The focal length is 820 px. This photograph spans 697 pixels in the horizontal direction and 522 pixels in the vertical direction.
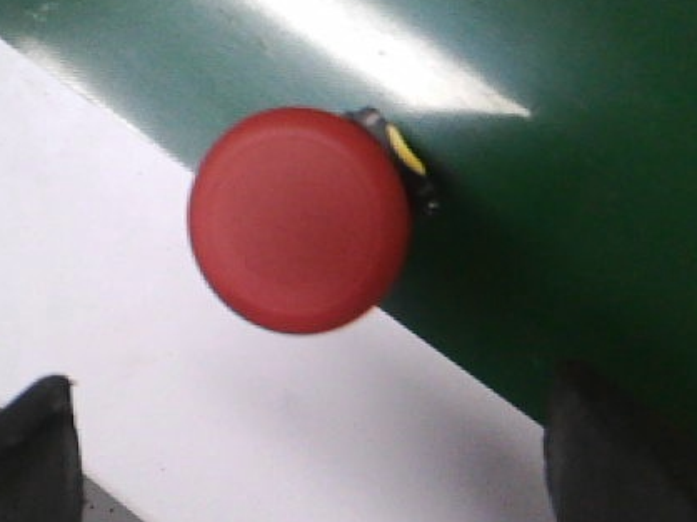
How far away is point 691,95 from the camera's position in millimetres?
195

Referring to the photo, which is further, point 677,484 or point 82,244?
point 82,244

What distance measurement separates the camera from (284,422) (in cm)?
29.2

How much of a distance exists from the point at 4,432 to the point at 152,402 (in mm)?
208

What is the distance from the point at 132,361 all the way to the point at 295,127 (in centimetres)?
20.4

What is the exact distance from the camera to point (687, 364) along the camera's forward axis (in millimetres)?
205

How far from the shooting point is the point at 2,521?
8.8 cm

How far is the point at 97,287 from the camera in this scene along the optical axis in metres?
0.296

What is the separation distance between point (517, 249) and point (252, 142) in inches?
4.24

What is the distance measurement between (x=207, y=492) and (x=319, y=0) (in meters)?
0.182

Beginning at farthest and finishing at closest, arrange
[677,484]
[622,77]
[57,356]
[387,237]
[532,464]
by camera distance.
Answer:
[57,356] → [532,464] → [622,77] → [387,237] → [677,484]

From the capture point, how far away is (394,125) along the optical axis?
0.675 ft

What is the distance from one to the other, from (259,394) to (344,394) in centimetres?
3.0

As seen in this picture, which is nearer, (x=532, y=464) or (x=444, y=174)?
(x=444, y=174)

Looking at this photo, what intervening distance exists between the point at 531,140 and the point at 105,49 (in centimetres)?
11.3

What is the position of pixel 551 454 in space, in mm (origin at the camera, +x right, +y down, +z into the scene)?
(30, 28, 126)

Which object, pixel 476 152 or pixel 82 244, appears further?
pixel 82 244

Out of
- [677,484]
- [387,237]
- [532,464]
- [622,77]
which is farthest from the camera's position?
[532,464]

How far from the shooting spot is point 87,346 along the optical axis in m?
0.300

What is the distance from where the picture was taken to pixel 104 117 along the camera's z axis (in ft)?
0.946

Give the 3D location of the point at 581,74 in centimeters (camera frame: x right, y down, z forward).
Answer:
(5.5, -4.5, 19.7)

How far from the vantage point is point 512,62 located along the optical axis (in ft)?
0.655

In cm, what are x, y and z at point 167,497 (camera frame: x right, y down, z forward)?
(-6.6, 8.6, 30.2)
